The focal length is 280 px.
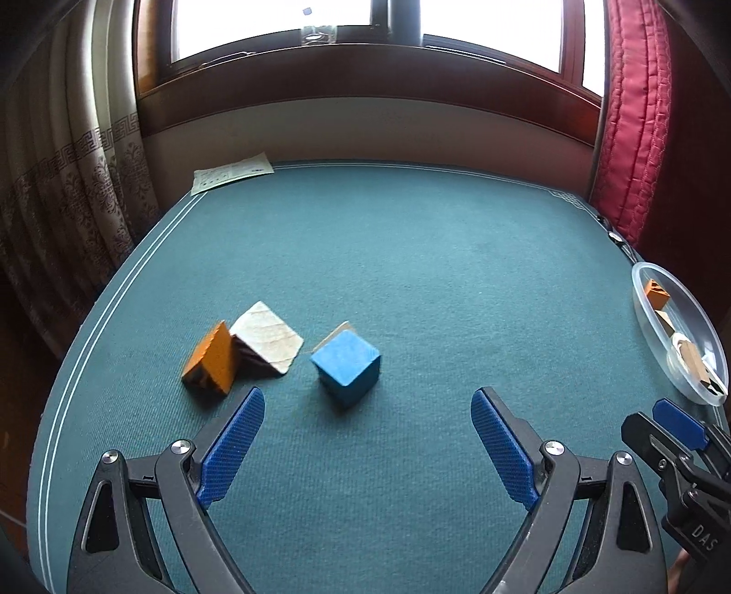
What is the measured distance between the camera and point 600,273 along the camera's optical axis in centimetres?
26.2

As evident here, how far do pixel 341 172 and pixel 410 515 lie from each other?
0.44m

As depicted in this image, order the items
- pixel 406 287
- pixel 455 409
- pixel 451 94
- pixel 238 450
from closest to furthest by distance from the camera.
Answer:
pixel 238 450
pixel 455 409
pixel 406 287
pixel 451 94

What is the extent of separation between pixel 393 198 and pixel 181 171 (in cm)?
50.0

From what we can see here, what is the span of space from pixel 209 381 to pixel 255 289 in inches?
3.91

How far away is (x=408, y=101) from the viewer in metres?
0.41

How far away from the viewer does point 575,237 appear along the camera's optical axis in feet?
1.04

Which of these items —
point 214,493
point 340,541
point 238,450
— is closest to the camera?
point 214,493

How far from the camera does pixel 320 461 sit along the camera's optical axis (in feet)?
0.44

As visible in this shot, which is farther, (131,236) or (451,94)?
(131,236)

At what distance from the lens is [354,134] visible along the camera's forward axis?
457mm

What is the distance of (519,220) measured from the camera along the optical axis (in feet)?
1.08

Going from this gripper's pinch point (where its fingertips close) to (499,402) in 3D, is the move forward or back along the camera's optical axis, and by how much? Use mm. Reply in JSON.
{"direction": "back", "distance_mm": 35}

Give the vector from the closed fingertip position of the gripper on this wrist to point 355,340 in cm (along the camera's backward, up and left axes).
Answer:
(-2.9, 1.7, 0.5)

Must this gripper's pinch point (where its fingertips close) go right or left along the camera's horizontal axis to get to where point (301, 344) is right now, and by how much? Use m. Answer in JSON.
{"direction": "left", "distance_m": 0.044}

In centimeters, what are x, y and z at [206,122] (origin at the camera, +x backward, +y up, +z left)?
(-41.3, 38.4, 32.6)

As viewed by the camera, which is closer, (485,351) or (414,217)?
(485,351)

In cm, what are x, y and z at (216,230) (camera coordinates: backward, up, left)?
(-29.1, 9.3, 17.6)

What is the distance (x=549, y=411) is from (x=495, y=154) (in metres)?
0.52

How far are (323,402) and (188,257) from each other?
0.22m

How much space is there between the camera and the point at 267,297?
21.8 centimetres

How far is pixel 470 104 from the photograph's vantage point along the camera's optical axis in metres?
0.41

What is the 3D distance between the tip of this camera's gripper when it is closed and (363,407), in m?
0.04

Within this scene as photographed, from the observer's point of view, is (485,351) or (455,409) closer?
(455,409)

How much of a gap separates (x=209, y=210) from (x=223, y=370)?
0.28 metres

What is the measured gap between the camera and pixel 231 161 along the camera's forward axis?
0.48 meters

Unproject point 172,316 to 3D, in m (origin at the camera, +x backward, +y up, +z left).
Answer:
(-0.200, -0.006, 0.166)
